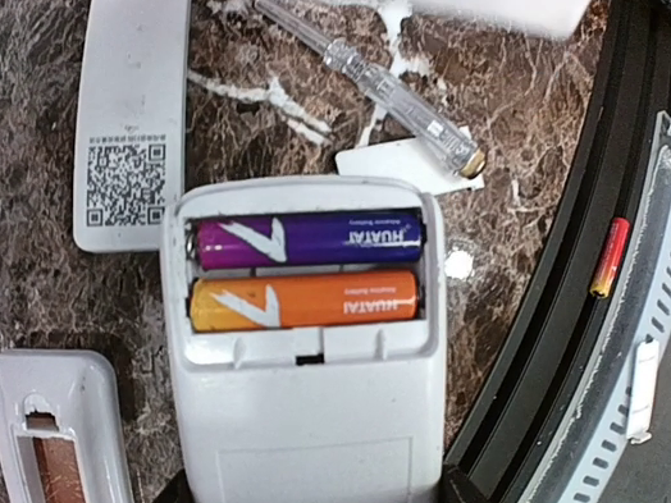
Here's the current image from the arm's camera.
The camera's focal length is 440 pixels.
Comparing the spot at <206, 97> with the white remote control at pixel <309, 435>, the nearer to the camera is the white remote control at pixel <309, 435>.
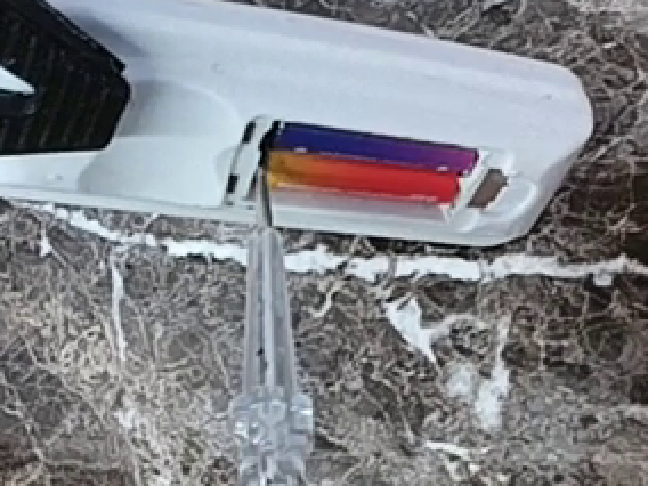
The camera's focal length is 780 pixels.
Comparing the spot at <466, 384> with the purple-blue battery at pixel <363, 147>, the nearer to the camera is the purple-blue battery at pixel <363, 147>.
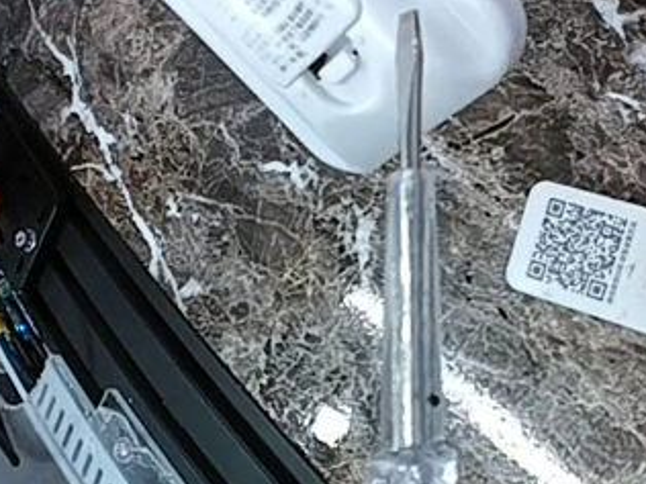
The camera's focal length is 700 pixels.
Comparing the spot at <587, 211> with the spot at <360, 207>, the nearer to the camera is the spot at <587, 211>.
